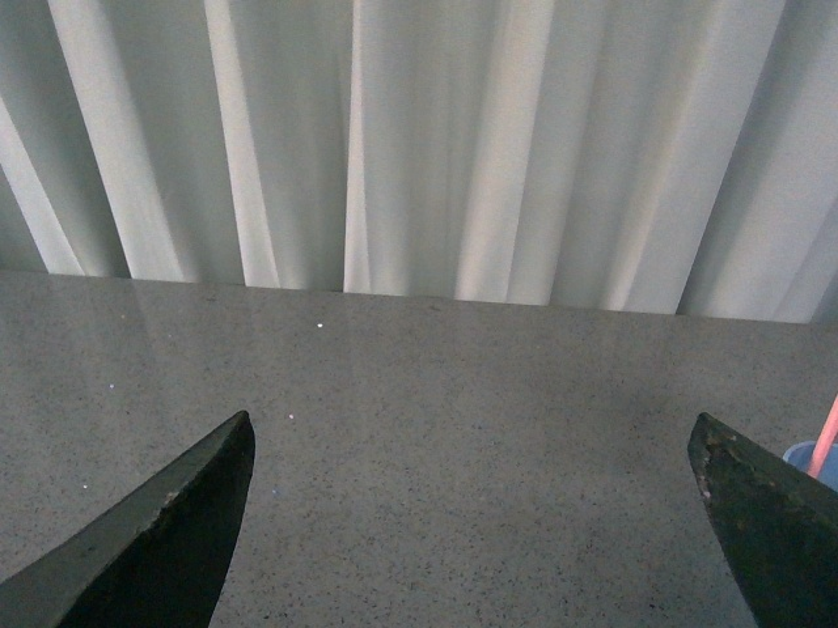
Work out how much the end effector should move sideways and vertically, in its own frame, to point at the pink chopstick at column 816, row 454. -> Go 0.237 meters right and 0.161 meters down.
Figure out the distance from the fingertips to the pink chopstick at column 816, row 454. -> 0.327 meters, roughly.
